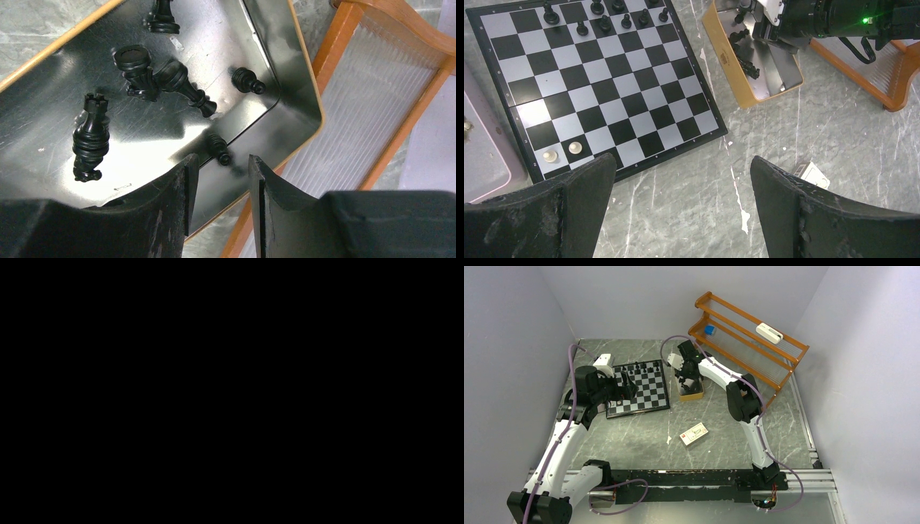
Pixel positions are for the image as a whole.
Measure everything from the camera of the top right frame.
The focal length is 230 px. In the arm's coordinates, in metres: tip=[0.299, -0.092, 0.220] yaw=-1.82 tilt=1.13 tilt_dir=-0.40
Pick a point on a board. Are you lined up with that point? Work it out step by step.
Board: at (603, 86)
Going straight down, the gripper lands at: (644, 170)
Offset right in the picture ≈ -0.065 m
Offset up in the picture ≈ 0.118 m
Picture right, in the arm's axes = (cos(yaw), sin(yaw)) = (cos(-1.82), sin(-1.82)) = (-0.247, -0.969)
Picture up, in the arm's axes = (-sin(yaw), cos(yaw)) = (0.969, -0.247)
Move = offset right · picture right + offset up · picture up = -0.065 · (-0.247, -0.969) + 0.118 · (0.969, -0.247) = (0.130, 0.034) m
New position = tip + move = (0.299, -0.092) + (0.130, 0.034) = (0.429, -0.058) m
Distance to move = √(0.130² + 0.034²) = 0.134 m
Lined up (within 0.02 m)? 0.134 ≥ 0.02, so no
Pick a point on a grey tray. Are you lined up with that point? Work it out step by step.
Grey tray: at (485, 151)
Going straight down, the gripper lands at: (644, 170)
Offset right in the picture ≈ -0.199 m
Offset up in the picture ≈ 0.019 m
Picture right, in the arm's axes = (cos(yaw), sin(yaw)) = (cos(-1.82), sin(-1.82)) = (-0.247, -0.969)
Picture up, in the arm's axes = (-sin(yaw), cos(yaw)) = (0.969, -0.247)
Move = offset right · picture right + offset up · picture up = -0.199 · (-0.247, -0.969) + 0.019 · (0.969, -0.247) = (0.068, 0.188) m
New position = tip + move = (0.299, -0.092) + (0.068, 0.188) = (0.367, 0.096) m
Distance to move = √(0.068² + 0.188²) = 0.200 m
Lined up (within 0.02 m)? 0.200 ≥ 0.02, so no
